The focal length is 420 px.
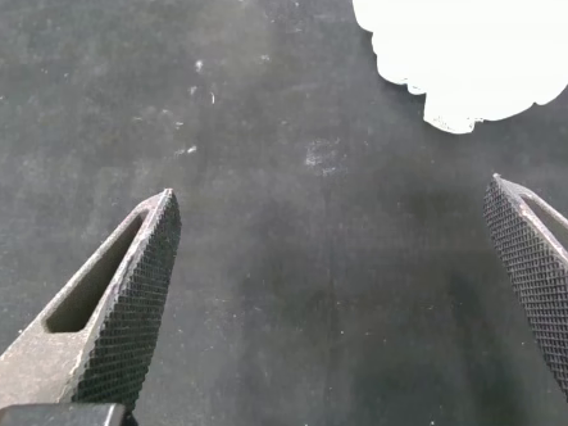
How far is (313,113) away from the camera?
236 millimetres

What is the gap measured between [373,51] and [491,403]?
20.1cm

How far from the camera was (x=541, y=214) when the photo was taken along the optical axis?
0.317ft

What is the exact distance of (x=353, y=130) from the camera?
0.23 m

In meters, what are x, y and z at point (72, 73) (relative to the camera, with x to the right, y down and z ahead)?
(-0.128, -0.085, 0.254)

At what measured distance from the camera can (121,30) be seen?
0.27 meters

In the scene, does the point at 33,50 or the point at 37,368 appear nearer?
the point at 37,368

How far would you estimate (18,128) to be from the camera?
238mm

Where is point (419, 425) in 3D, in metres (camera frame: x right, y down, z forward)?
(0.057, 0.088, 0.170)

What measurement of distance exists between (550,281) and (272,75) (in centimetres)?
19.9

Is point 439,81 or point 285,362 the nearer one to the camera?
point 285,362

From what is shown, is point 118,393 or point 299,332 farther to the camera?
point 299,332

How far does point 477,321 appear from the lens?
0.19m

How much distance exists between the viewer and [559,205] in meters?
0.21

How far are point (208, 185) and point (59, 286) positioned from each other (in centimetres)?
8.4

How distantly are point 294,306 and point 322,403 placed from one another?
4.3 cm

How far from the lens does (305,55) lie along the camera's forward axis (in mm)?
254
